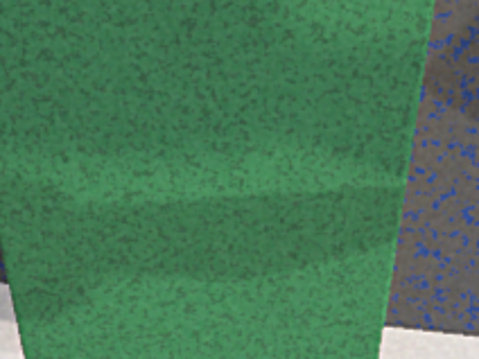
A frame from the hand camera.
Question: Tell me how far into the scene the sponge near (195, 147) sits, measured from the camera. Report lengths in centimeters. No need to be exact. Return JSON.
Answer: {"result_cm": 11}

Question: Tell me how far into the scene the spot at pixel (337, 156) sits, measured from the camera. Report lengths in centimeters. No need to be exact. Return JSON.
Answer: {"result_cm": 11}

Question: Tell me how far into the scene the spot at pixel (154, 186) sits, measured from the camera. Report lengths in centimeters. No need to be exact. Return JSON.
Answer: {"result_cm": 11}

